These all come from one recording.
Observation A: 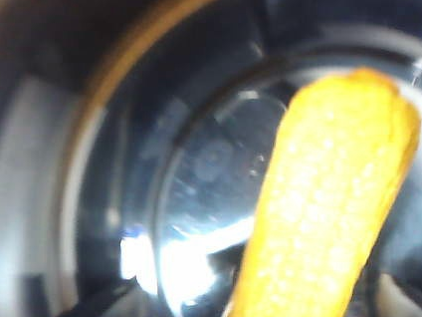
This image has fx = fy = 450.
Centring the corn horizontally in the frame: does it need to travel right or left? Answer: left
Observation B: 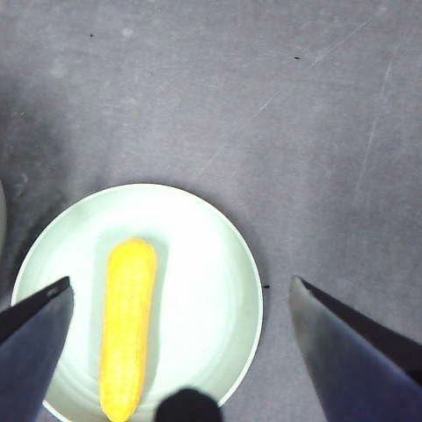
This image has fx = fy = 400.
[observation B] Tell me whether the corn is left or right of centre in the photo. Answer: left
